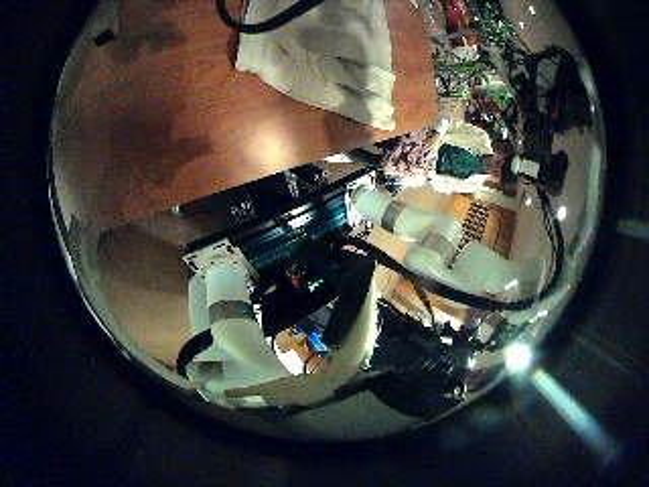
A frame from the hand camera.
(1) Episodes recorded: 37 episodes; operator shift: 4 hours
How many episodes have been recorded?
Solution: 37 episodes.
(2) If you stretched a string from the spot at pixel (x=378, y=207) straight to the spot at pixel (x=345, y=165), how long would it be in inches? Roughly is fine. Leave out the unit.
Solution: 39
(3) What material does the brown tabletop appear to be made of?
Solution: Wood, or a wood-look laminate.
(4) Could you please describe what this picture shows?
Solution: A circular wide-angle view shows a brown tabletop with a pale cloth on it, white jointed mechanical arms mounted near its edge, dark cables, and a cluttered area with greenery to the right.
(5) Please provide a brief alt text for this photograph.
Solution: Fisheye view of white robotic arms beside a brown surface with a pale cloth on it.
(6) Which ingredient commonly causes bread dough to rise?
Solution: Yeast.
(7) Checking: how far is the wooden table at pixel (x=203, y=122) from my camera right now in inches? Roughly is fine. Leave out the unit.
Solution: 8
